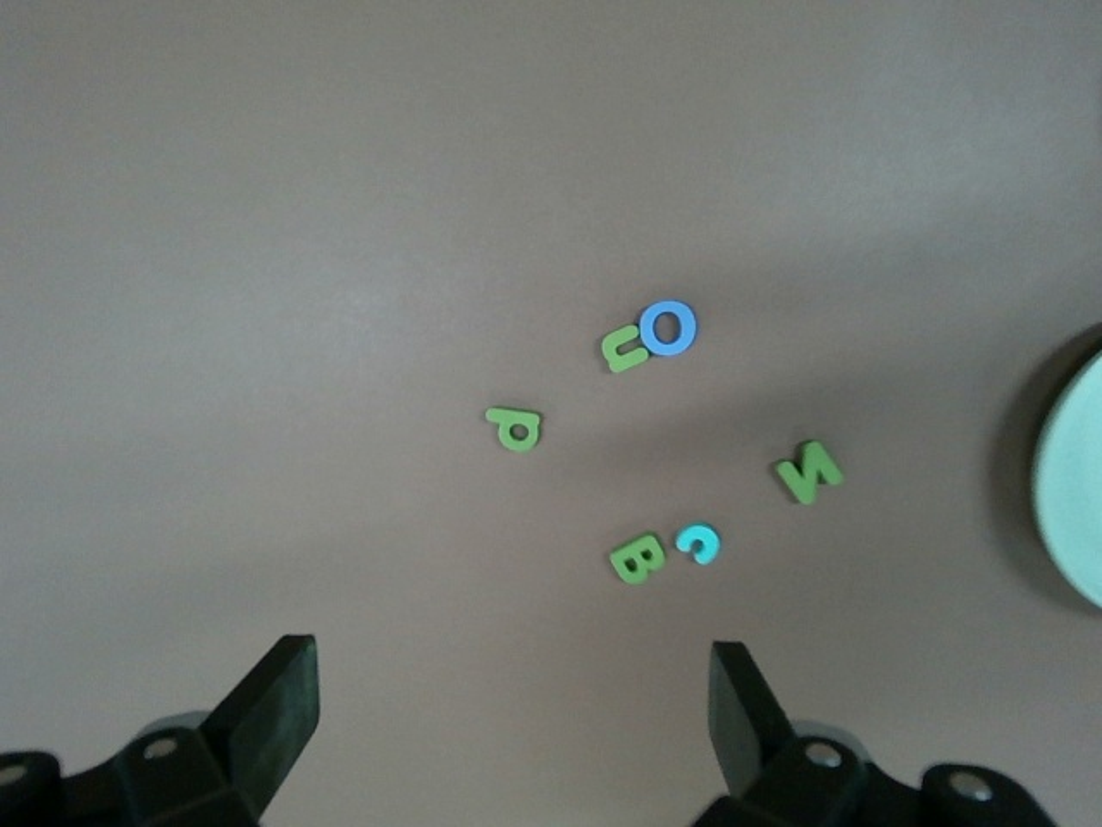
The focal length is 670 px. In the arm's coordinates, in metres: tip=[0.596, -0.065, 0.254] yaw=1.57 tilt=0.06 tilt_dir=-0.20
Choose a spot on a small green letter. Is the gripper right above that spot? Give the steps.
Small green letter: at (637, 559)
Spot straight below the gripper: (544, 461)
Offset right in the image ≈ 0.057 m
Offset up in the image ≈ -0.063 m
Image right, in the arm's axes = (cos(yaw), sin(yaw)) = (cos(1.57), sin(1.57)) = (0.001, 1.000)
Image up, in the arm's axes = (-sin(yaw), cos(yaw)) = (-1.000, 0.001)
Move = offset right * image right + offset up * image up = 0.057 * (0.001, 1.000) + (-0.063) * (-1.000, 0.001) = (0.063, 0.057) m
Target = tip + move = (0.596, -0.065) + (0.063, 0.057) = (0.659, -0.008) m
Distance to move = sqrt(0.063^2 + 0.057^2) = 0.085 m
Lined up (within 0.02 m)? 0.085 >= 0.02, so no
